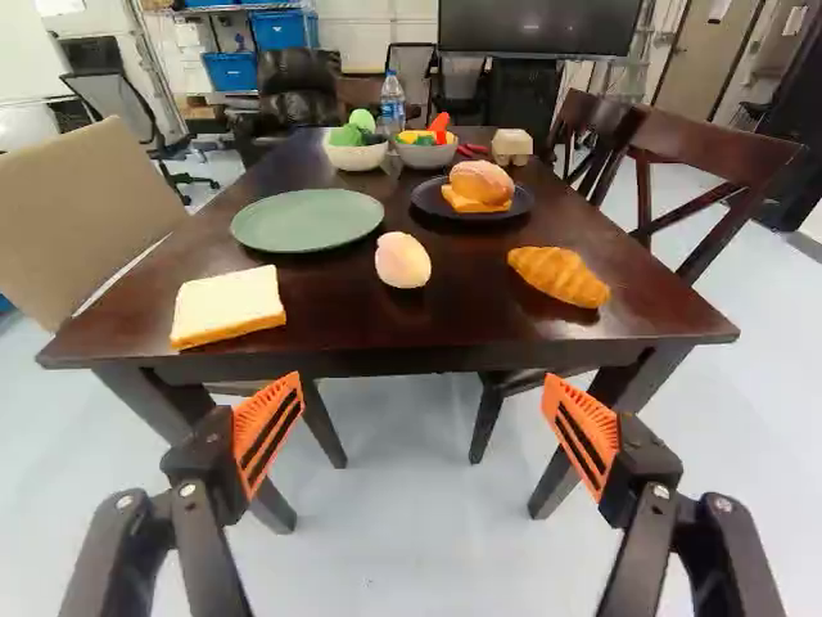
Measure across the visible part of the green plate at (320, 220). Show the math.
Physical size: about 24.8 cm
Edges: (230, 225), (382, 217)
Size in pixels = sqrt((382 - 230)^2 + (225 - 217)^2) = 152 px
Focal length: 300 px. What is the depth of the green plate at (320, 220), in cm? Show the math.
Depth = focal length * physical size / size in pixels = 300 * 24.8 / 152 = 48.9 cm
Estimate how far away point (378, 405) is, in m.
1.061
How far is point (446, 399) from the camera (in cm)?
108.4
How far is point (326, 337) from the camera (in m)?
0.333
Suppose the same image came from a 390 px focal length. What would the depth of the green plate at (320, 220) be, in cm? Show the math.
Depth = focal length * physical size / size in pixels = 390 * 24.8 / 152 = 63.6 cm
